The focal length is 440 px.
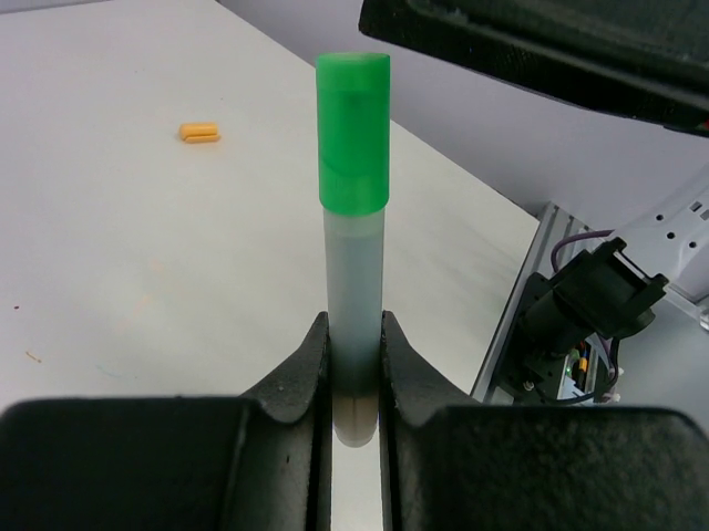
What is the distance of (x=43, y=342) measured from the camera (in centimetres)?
31.7

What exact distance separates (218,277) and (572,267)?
1.120ft

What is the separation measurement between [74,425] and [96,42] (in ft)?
2.251

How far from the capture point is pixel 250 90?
617 millimetres

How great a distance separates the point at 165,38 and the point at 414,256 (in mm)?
481

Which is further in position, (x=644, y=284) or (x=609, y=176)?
(x=609, y=176)

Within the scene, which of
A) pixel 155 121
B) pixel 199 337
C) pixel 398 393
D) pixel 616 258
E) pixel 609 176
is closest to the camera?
pixel 398 393

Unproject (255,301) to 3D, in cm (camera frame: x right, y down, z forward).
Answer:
(-9.8, 3.2, 40.5)

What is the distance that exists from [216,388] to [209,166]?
0.265 m

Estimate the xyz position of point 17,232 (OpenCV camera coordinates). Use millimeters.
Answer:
(-289, -29, 361)

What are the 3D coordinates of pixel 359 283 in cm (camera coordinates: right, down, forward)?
(0.0, 0.4, 10.1)

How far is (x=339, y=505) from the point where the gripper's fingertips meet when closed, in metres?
0.238

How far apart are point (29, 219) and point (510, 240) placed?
55.9 centimetres

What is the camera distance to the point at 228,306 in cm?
39.1

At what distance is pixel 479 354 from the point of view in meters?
0.466

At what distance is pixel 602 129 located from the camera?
0.633 metres

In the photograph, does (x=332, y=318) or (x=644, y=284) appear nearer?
(x=332, y=318)

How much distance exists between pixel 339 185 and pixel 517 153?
0.695 meters

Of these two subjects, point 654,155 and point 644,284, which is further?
point 654,155

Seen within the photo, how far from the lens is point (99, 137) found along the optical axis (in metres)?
0.459

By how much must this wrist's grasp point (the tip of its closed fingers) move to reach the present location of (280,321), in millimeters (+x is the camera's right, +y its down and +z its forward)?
(-72, 31, 252)

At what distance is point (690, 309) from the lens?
686 mm

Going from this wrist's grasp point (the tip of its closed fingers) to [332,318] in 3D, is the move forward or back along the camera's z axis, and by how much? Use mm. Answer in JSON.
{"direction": "back", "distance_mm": 39}

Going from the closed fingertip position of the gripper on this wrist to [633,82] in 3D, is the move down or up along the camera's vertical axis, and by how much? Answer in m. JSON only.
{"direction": "up", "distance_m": 0.044}

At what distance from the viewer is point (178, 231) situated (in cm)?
42.1

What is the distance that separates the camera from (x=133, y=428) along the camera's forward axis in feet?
0.110

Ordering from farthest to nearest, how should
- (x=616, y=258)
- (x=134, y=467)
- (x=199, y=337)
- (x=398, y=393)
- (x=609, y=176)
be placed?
(x=609, y=176), (x=616, y=258), (x=199, y=337), (x=398, y=393), (x=134, y=467)
